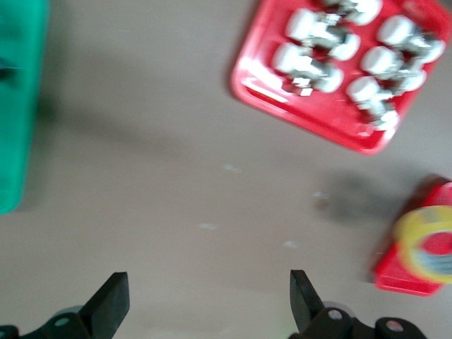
Give me the side offset to the green tray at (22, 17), measured from the fingertips.
24.3 centimeters to the left.
Still short of the green tray after the jaws advance 33 centimeters straight ahead? True or false?
False.
